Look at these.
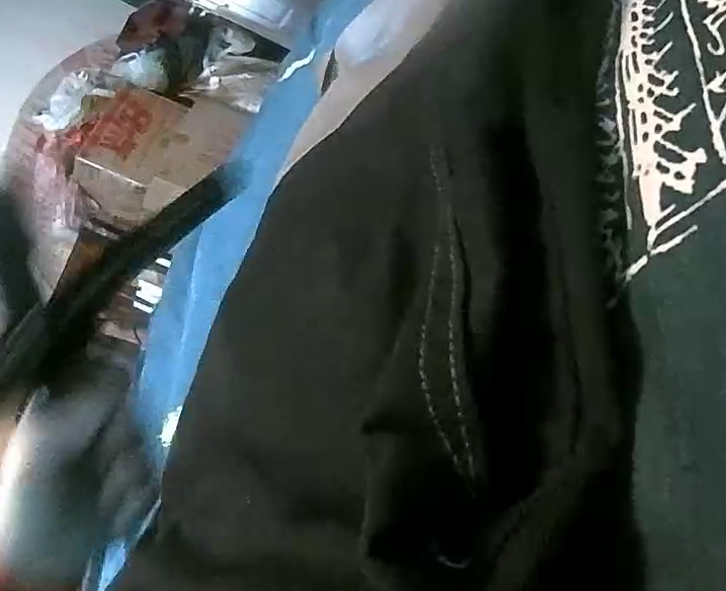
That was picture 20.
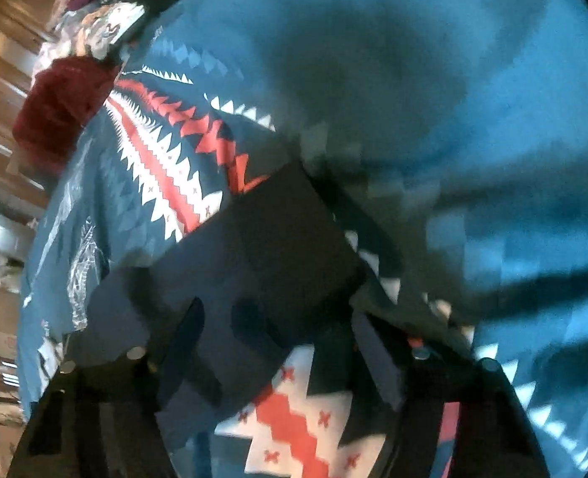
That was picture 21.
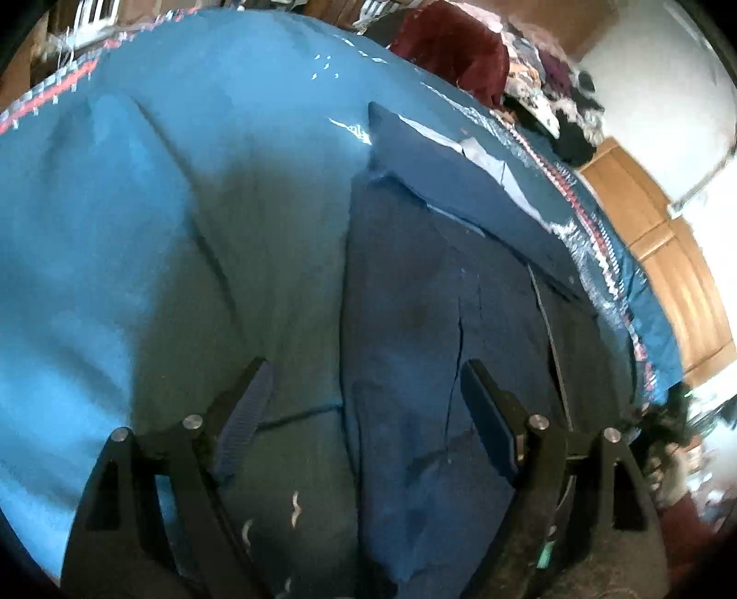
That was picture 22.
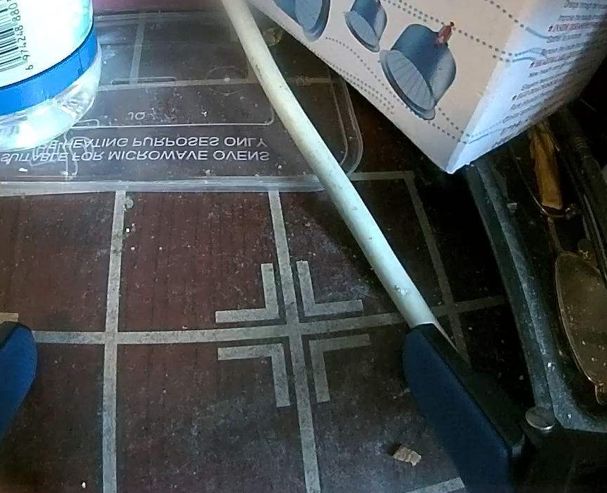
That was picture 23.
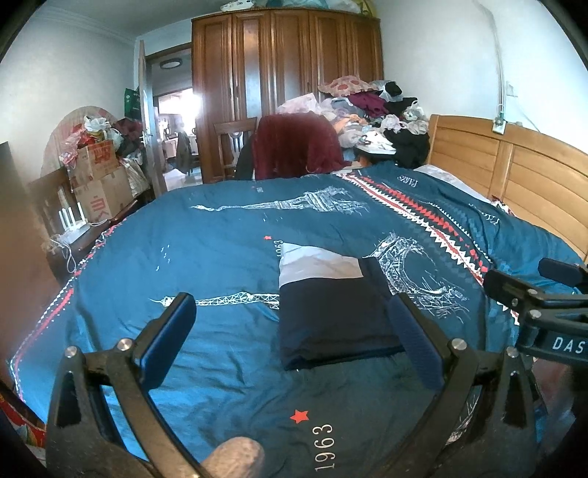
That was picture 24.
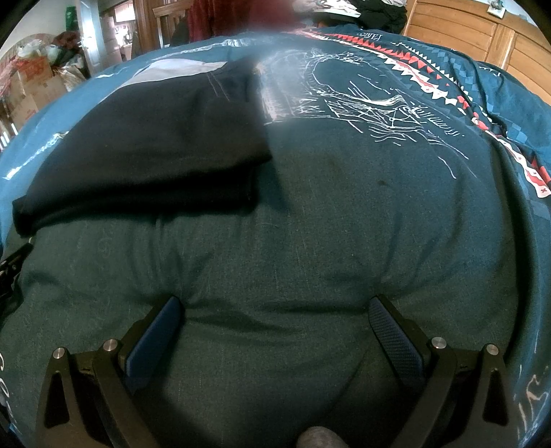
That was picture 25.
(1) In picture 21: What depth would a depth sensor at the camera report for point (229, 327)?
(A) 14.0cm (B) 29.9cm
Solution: A
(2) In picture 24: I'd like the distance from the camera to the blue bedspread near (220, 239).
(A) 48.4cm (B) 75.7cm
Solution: B
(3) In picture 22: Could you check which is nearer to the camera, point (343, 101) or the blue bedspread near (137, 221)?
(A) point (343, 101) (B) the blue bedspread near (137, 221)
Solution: B
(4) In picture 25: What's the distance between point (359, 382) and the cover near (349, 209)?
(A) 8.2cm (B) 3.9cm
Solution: A
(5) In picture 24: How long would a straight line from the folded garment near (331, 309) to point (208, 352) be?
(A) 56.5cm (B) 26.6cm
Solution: B
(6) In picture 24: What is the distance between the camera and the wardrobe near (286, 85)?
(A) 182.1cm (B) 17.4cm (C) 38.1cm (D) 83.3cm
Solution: A
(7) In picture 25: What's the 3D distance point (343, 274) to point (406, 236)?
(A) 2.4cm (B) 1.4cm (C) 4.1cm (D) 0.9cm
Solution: C
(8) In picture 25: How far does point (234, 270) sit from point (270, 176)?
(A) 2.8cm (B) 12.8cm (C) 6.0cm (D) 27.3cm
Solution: C
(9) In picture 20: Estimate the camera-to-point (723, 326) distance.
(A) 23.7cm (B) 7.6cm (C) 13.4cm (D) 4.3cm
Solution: B
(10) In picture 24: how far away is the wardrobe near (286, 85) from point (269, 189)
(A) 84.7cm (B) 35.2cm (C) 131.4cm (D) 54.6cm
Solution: C
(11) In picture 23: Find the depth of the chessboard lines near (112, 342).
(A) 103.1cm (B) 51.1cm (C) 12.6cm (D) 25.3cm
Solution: C
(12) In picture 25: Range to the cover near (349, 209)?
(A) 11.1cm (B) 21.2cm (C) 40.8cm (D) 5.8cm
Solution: A
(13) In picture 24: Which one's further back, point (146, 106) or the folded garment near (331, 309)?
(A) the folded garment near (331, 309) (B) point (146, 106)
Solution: B
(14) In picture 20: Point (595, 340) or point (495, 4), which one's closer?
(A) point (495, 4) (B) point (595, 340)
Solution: B
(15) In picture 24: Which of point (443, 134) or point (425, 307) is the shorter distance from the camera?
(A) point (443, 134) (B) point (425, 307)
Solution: B
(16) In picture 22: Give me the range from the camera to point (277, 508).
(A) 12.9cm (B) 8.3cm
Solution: B
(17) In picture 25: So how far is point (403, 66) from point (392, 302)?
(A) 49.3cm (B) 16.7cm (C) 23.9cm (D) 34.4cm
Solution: A
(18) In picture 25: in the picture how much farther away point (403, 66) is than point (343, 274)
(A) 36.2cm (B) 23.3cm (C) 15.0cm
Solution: B
